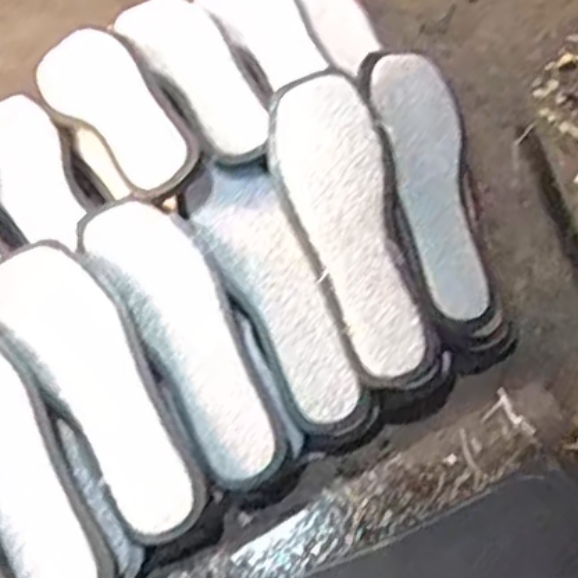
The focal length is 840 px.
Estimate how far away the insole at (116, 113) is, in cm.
69.1
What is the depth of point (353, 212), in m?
0.618
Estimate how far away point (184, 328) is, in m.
0.604
